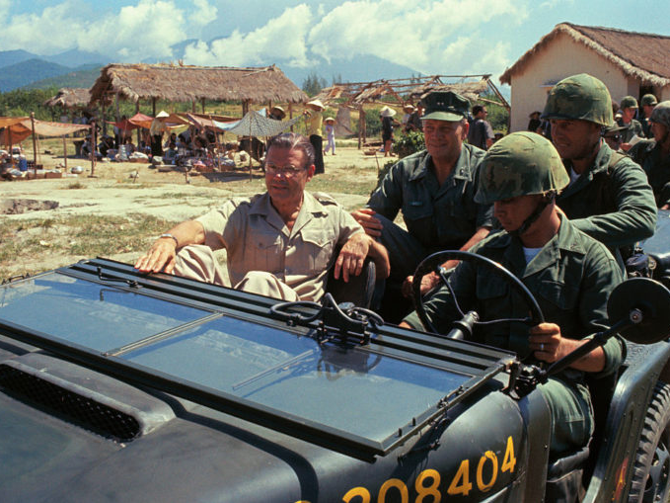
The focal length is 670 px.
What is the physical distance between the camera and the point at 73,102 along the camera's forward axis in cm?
3218

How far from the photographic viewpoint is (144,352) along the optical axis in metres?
1.89

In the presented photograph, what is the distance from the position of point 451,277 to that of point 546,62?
2109 centimetres

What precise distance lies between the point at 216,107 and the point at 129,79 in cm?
2857

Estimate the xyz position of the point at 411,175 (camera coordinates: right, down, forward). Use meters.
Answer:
(0.47, -0.47, 4.15)

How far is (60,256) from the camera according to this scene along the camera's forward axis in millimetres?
8784

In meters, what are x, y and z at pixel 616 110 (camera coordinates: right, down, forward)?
(6.05, -3.03, 14.54)

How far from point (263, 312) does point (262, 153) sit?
829 inches

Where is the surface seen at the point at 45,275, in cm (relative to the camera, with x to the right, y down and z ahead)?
(-116, 10, 270)

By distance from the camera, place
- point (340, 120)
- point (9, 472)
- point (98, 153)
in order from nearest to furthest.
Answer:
point (9, 472)
point (98, 153)
point (340, 120)

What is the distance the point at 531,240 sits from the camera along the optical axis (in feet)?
8.55

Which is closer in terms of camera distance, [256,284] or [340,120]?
[256,284]

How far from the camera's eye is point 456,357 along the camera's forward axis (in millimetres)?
1856

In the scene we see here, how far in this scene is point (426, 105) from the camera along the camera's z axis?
13.1 feet

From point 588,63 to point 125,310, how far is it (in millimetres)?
21070

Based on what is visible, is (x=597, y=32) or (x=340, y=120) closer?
(x=597, y=32)

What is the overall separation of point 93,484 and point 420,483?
0.73m

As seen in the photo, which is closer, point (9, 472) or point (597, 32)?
point (9, 472)

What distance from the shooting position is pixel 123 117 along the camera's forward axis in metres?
29.5

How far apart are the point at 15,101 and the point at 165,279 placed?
51.6 metres

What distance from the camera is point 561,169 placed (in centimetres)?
248

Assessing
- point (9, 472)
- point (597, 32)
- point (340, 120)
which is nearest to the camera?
point (9, 472)

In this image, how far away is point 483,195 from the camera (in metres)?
2.47
